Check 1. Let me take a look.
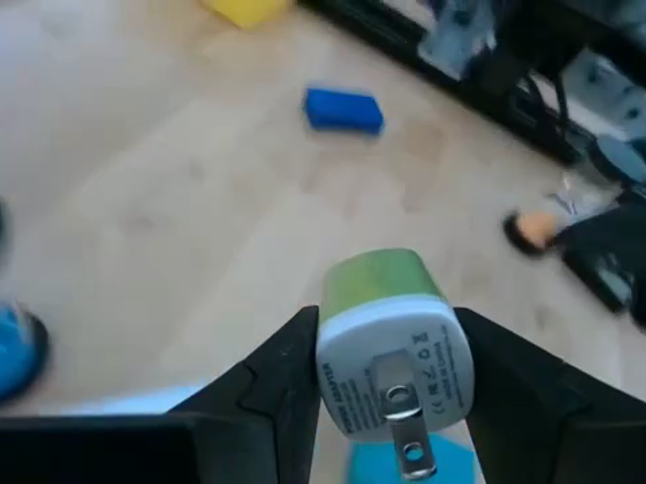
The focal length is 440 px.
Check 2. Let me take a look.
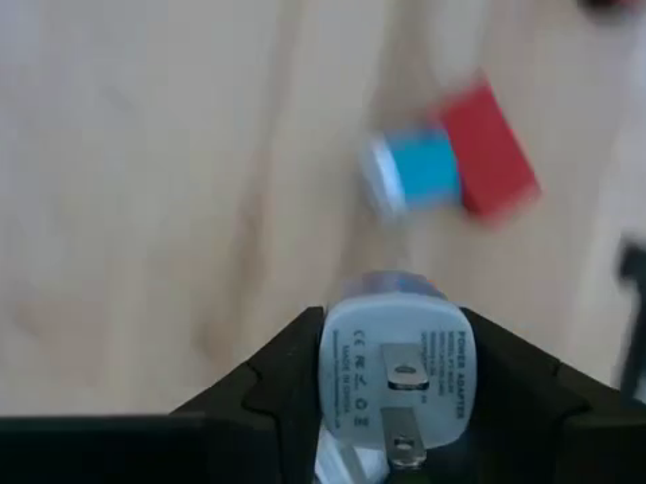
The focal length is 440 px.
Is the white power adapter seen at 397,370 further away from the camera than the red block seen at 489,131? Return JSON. {"estimate": false}
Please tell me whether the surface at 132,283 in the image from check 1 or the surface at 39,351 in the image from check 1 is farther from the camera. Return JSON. {"estimate": "surface at 132,283 in the image from check 1"}
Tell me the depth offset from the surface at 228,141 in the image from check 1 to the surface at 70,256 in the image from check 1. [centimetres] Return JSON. {"estimate_cm": -8.2}
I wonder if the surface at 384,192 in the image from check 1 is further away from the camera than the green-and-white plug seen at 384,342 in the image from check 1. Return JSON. {"estimate": true}
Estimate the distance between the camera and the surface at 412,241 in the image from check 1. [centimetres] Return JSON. {"estimate_cm": 30.7}
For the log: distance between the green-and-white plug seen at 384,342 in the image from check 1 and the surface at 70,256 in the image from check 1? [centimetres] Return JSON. {"estimate_cm": 19.2}
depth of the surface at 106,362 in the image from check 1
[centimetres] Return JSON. {"estimate_cm": 19.7}
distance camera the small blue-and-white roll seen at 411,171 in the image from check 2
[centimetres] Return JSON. {"estimate_cm": 17.7}
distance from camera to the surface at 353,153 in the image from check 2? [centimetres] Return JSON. {"estimate_cm": 20.0}
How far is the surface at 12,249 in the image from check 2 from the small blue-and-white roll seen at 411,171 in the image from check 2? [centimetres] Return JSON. {"estimate_cm": 16.2}
